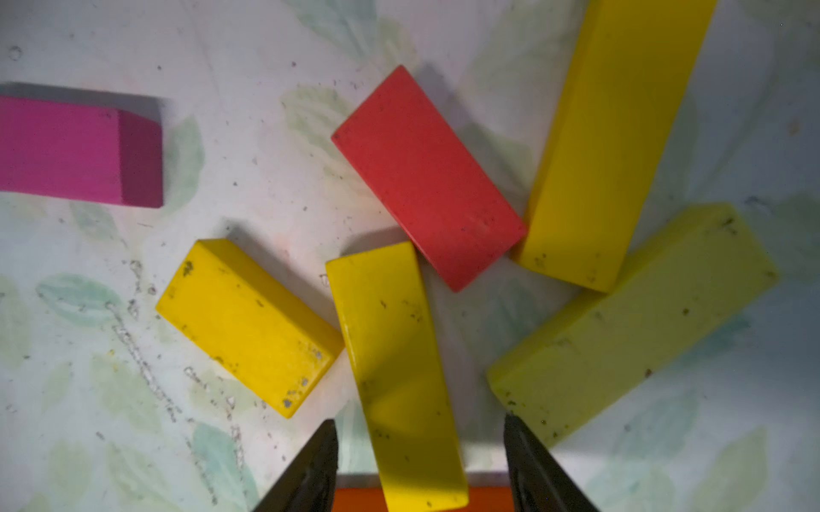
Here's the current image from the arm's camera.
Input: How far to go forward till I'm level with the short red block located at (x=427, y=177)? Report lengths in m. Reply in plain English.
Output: Along where the gripper points, the separation between its tips and the short red block located at (x=427, y=177) is 0.026 meters.
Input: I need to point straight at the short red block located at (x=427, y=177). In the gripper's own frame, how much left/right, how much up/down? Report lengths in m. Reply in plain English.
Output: Aligning the claw with the short red block located at (x=427, y=177) in the gripper's own frame takes 0.004 meters to the right and 0.071 meters up.
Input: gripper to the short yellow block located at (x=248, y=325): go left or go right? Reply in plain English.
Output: The short yellow block located at (x=248, y=325) is positioned to the gripper's left.
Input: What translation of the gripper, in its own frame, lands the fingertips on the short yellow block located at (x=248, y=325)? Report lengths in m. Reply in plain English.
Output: The TCP reaches the short yellow block located at (x=248, y=325) after a tool-frame translation of 0.056 meters to the left, 0.026 meters up and 0.015 meters forward.
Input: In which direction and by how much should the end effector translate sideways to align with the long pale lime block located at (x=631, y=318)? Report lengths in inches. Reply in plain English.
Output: Lining my fingers up with the long pale lime block located at (x=631, y=318) takes a sideways move of 2.7 inches to the right.
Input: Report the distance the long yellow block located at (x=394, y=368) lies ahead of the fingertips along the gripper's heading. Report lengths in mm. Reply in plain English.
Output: The along-axis distance from the fingertips to the long yellow block located at (x=394, y=368) works out to 9 millimeters.
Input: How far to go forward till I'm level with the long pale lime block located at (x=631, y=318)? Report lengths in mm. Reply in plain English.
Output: Depth-wise, along the approach, the long pale lime block located at (x=631, y=318) lies in front of the fingers by 11 millimeters.
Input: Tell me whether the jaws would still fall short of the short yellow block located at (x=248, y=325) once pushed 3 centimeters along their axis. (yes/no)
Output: No.
